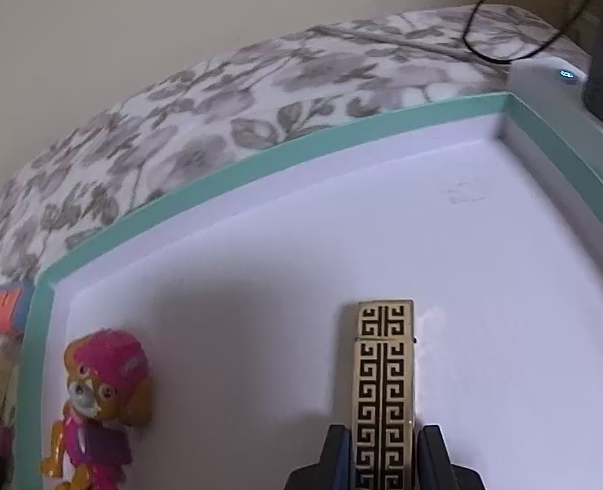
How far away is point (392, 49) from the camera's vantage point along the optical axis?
0.30m

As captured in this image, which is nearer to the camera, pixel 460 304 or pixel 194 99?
pixel 460 304

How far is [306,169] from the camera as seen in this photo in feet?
0.64

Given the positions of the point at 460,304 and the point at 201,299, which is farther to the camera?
the point at 201,299

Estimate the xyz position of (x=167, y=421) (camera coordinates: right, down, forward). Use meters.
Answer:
(-0.062, 0.072, 0.148)

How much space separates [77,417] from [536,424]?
0.18 m

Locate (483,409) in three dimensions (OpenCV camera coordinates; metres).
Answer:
(0.063, 0.056, 0.114)

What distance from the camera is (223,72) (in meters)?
0.36

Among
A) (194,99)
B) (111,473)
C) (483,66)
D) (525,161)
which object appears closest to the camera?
(111,473)

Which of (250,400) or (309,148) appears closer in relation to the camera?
(250,400)

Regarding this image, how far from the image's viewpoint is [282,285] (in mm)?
172

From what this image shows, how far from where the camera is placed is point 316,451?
0.12 meters

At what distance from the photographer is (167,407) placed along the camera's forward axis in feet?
0.50

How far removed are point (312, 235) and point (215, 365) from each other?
0.07 metres

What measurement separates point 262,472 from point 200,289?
0.09 m

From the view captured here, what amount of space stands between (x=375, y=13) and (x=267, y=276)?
35.6 centimetres

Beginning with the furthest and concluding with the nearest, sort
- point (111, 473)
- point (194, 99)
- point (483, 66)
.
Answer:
point (194, 99) → point (483, 66) → point (111, 473)

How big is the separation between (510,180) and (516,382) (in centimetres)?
10.7

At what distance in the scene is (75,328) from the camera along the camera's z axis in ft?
0.67

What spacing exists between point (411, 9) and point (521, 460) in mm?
445

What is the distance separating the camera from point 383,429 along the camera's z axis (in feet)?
0.35

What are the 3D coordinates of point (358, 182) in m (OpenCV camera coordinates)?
(0.029, -0.033, 0.198)

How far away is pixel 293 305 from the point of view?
16.3cm
